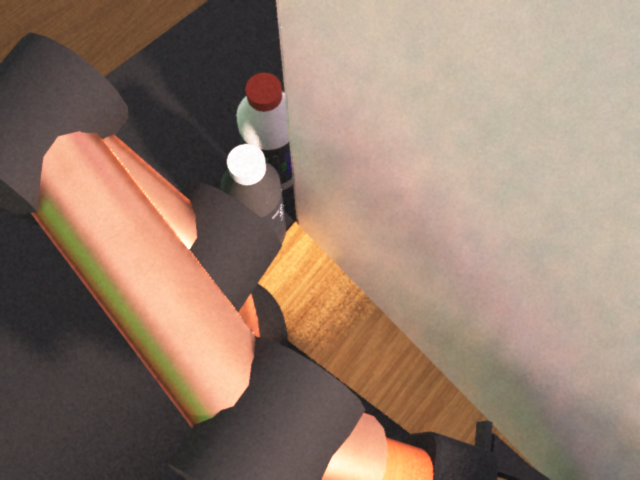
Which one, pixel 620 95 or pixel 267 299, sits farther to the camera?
pixel 267 299

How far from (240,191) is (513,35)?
421 mm

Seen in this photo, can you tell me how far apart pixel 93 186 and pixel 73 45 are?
1.594 meters

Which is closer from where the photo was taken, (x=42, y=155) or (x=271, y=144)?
(x=42, y=155)

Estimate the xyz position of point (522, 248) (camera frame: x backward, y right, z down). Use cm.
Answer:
(-56.4, 11.5, 0.5)

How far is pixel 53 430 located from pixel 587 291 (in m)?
0.525

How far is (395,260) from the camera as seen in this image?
76.9 centimetres

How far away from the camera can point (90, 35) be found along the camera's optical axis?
2.112 metres

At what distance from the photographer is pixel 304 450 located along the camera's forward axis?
571 mm

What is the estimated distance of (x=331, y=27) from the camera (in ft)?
1.864

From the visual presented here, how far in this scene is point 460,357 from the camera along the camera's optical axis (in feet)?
2.644

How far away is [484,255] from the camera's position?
0.616m

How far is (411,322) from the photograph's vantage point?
852 mm

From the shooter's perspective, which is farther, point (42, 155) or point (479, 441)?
point (479, 441)

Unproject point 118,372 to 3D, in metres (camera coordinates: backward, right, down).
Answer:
(-0.889, -0.181, 0.119)

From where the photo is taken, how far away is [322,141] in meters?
0.717

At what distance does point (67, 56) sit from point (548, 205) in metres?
0.311

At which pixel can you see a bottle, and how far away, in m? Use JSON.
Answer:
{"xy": [267, 123], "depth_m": 0.842}
